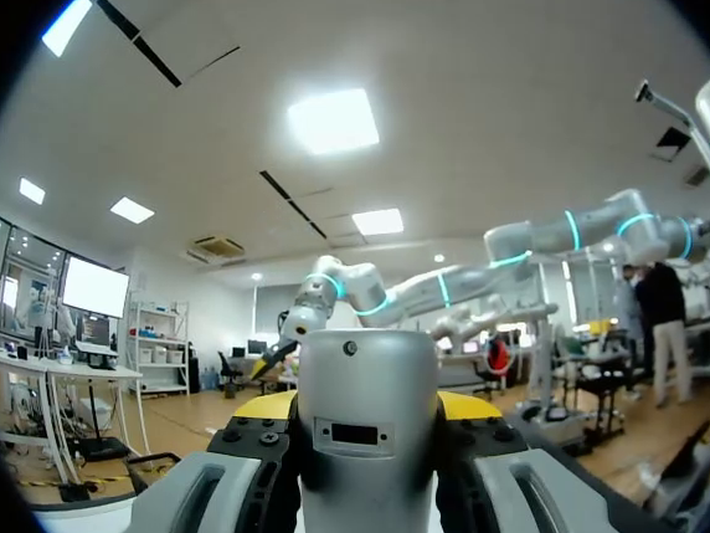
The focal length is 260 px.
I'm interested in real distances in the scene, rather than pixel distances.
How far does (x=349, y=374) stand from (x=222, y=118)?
2273 millimetres

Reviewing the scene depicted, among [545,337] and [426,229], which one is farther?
[426,229]

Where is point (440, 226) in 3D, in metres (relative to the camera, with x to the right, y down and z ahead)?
(1.230, -0.589, 3.669)

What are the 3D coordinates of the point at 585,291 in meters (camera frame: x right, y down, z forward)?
(4.148, 0.382, 3.394)

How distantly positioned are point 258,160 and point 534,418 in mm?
3327

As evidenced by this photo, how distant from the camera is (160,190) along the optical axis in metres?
2.356

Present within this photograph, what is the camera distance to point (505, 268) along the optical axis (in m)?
0.582

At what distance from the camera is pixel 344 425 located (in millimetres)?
73

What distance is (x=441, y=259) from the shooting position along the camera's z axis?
4.670m

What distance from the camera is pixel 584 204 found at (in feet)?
8.594

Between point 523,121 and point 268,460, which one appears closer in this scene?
point 268,460

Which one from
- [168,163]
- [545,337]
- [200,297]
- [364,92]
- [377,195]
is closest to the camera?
[364,92]

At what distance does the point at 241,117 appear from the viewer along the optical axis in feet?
5.566

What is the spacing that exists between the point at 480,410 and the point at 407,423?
0.101ft

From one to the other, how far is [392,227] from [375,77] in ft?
7.720

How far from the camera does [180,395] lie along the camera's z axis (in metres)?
3.425

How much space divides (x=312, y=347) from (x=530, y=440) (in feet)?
1.998

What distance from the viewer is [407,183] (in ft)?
8.831

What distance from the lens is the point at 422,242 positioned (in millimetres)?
4067

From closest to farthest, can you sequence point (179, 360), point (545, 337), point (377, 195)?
point (545, 337) → point (377, 195) → point (179, 360)

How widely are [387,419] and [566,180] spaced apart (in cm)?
347.1

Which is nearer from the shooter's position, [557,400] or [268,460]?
[268,460]

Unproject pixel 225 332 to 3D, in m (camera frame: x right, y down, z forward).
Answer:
(-2.991, 1.458, 5.377)
